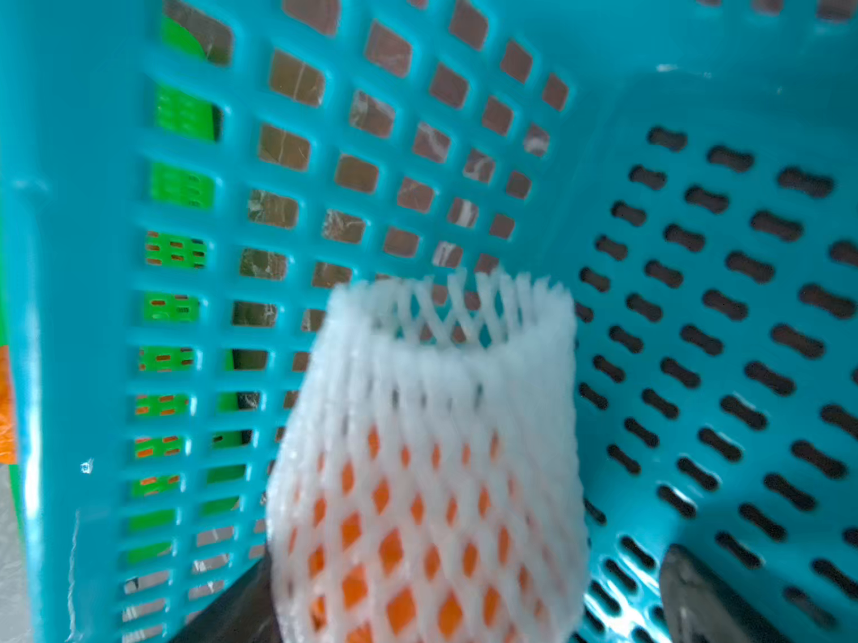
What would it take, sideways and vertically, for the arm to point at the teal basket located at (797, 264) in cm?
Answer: 6.6 centimeters to the right, 6.6 centimeters up
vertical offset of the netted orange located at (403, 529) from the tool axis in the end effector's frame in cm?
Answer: 3.0 centimeters up
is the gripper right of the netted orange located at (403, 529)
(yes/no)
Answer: Yes
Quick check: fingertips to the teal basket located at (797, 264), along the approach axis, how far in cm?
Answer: 1.6 centimeters
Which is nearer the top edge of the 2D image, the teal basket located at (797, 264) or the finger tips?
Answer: The teal basket located at (797, 264)
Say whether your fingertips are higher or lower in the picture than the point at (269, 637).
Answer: Higher
